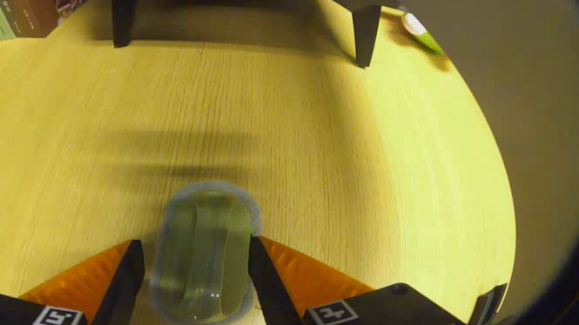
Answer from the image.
### Is the separation between the wooden table located at x=23, y=150 and the camera under 70 mm?
no

### Determine whether the point at x=17, y=240 is located at a distance greater than 92 mm from the camera.
yes

### If you stretched a string from the point at x=18, y=288 straight to the point at x=287, y=244, how long would it be?
209 mm

